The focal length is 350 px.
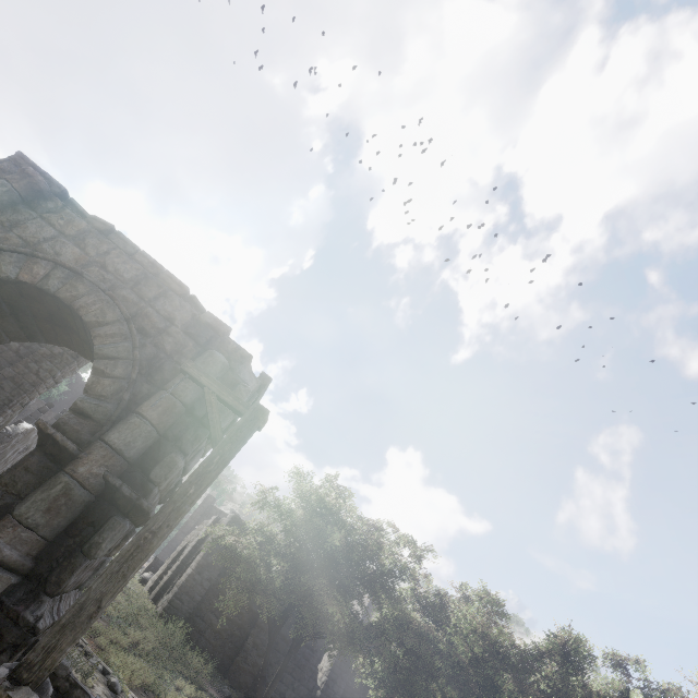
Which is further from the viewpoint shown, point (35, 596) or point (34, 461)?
point (34, 461)

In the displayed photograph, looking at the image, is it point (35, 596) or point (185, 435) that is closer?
point (35, 596)

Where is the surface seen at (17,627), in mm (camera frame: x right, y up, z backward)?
(-4286, -3609, -4520)

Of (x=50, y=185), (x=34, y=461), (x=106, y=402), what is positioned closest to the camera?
(x=34, y=461)

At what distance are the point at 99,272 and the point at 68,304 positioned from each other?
977 mm

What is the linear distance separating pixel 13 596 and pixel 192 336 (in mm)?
4776

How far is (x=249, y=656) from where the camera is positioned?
1856 cm

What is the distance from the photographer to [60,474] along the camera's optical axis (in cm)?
539

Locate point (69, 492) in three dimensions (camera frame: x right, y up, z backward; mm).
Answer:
(-4246, -2177, -5297)

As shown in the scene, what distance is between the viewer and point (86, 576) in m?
6.34

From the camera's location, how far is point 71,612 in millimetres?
3586

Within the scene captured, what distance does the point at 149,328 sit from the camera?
24.0 feet

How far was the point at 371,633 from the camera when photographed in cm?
1418

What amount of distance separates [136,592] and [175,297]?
23.6 meters

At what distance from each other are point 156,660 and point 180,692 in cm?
117

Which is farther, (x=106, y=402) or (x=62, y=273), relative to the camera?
(x=62, y=273)

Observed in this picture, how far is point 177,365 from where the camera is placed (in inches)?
284

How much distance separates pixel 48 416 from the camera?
37969mm

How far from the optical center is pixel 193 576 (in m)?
18.7

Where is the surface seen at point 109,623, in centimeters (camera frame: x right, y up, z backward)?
(-728, -834, -1061)

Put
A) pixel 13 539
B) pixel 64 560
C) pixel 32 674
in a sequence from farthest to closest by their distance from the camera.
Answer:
1. pixel 64 560
2. pixel 13 539
3. pixel 32 674

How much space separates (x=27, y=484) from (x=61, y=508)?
77cm

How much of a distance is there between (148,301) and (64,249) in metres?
1.98
